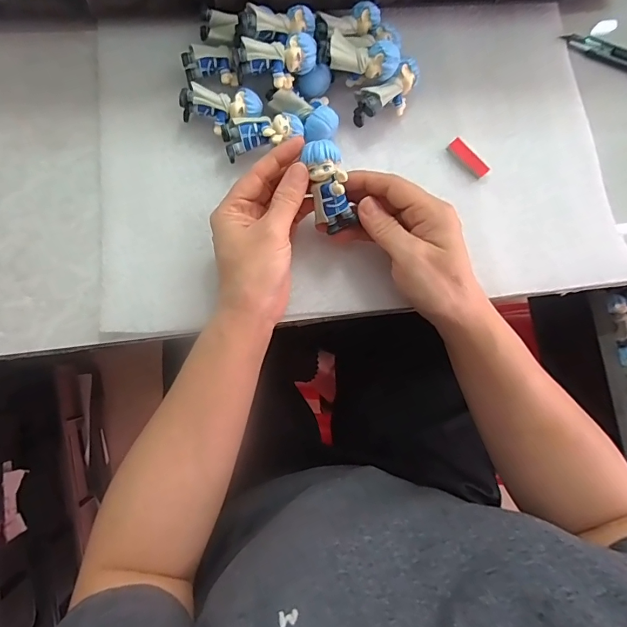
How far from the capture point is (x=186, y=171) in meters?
0.335

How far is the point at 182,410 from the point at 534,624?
21.0cm

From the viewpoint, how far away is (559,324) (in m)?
0.578

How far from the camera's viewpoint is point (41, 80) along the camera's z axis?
1.088 feet

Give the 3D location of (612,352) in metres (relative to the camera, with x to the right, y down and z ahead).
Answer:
(0.329, 0.041, 0.536)

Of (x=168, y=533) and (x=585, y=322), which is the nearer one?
(x=168, y=533)

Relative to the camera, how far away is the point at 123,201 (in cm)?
32.4

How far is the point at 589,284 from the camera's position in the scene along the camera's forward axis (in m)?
0.350

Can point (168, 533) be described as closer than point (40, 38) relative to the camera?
Yes

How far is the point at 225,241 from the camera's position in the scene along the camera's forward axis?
279 millimetres

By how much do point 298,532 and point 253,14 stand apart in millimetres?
354

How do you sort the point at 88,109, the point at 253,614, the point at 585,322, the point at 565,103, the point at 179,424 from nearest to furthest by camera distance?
the point at 253,614, the point at 179,424, the point at 88,109, the point at 565,103, the point at 585,322

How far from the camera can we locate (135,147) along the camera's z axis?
0.331 metres

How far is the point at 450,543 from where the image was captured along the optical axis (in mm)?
275

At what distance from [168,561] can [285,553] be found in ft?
0.283

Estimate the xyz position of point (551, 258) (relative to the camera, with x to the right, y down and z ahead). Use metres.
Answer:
(0.180, -0.044, 0.358)

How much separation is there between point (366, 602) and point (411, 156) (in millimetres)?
308

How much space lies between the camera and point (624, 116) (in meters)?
0.394

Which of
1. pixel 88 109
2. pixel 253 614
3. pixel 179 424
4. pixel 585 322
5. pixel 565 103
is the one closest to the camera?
pixel 253 614

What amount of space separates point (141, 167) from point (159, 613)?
30.0 cm

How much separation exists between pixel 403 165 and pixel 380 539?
0.272 meters

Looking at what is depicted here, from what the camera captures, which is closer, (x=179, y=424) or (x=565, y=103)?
(x=179, y=424)

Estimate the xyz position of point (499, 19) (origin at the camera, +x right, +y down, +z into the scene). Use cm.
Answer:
(15.9, -25.6, 38.5)
